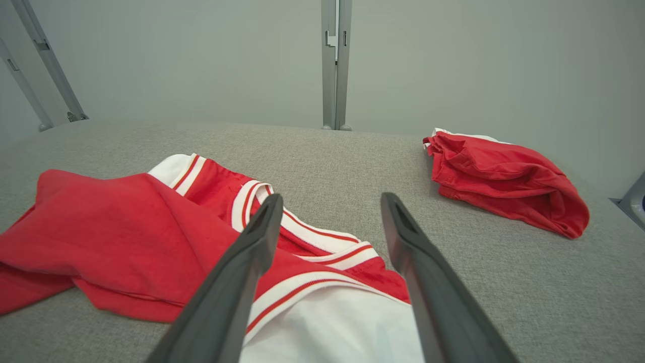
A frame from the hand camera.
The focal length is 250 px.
Question: Does the camera see pixel (530, 285) at a greater distance than pixel (231, 301)?
Answer: yes

Question: Does the camera see pixel (113, 140) at a greater distance than pixel (164, 22)?
Answer: no

Question: Does the camera see pixel (109, 329) at a greater distance than pixel (260, 136)?
Answer: no

Question: please estimate depth for pixel (456, 32)
Answer: 57.8 centimetres

Question: Distance, pixel (530, 285) to pixel (260, 136)?
Answer: 38.9 centimetres

Question: Q: distance between pixel (456, 32) and pixel (109, 329)?
Answer: 77.7 centimetres

